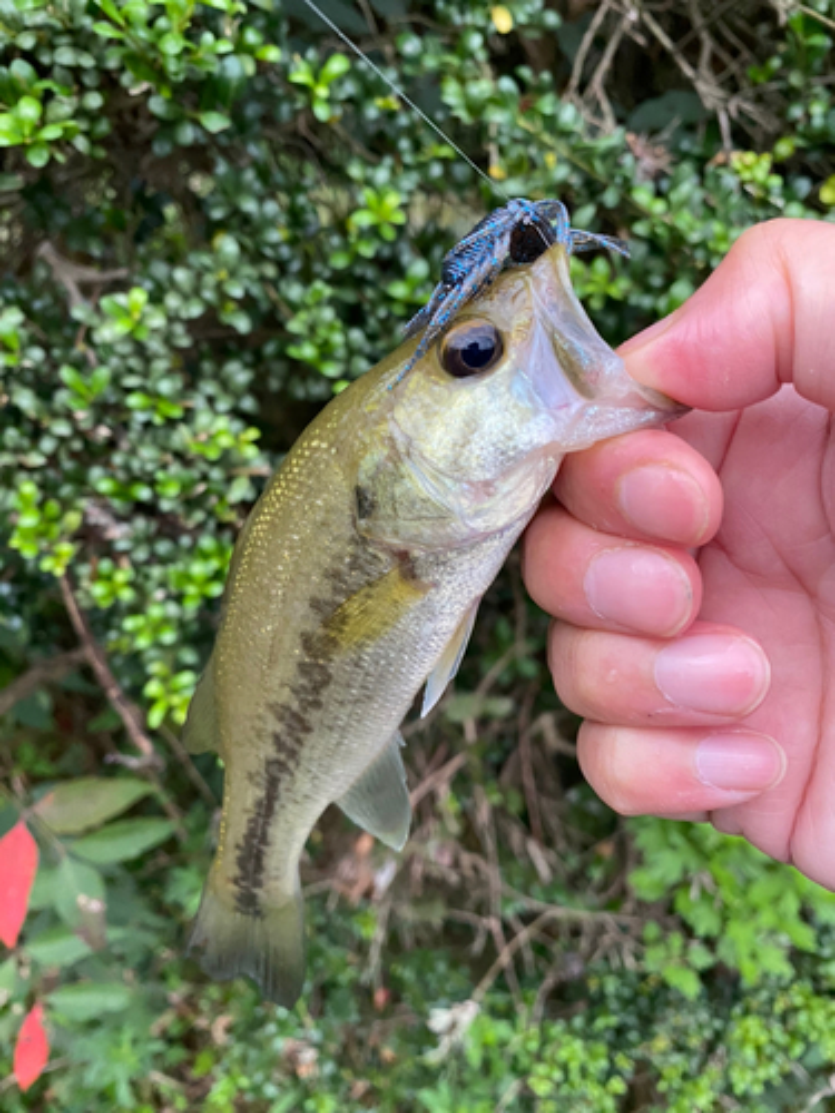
Prompt: depth from camera for the largemouth bass
Options: 143 mm | 271 mm
Response: 143 mm

Prompt: Give me the range from the camera to the black fishing lure seen at (495, 254).
Options: 65 mm | 117 mm | 208 mm | 372 mm
Response: 117 mm

Prompt: Determine the distance from the black fishing lure seen at (495, 254) to point (548, 439).
Response: 30 mm

Prompt: Could you work out the distance between the largemouth bass seen at (379, 584) and point (553, 404)?
Options: 47 mm | 30 mm | 72 mm | 19 mm
Response: 47 mm

Prompt: what is distance of point (228, 250) to the camera
Options: 168 mm | 48 mm | 90 mm | 314 mm
Response: 168 mm

Prompt: What distance is point (553, 404) from the camera at?
Options: 121 mm | 45 mm | 74 mm | 198 mm
Response: 121 mm

